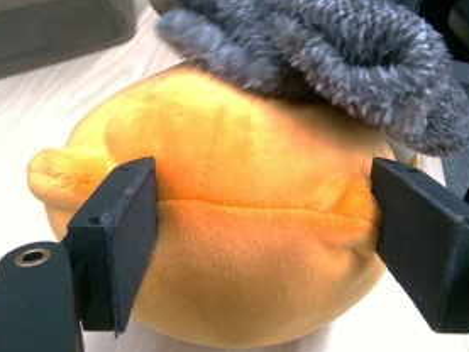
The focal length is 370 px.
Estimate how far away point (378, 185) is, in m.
0.095
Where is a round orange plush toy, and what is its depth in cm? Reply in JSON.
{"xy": [227, 236], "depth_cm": 9.0}
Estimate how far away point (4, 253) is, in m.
0.189
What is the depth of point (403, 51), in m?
0.098
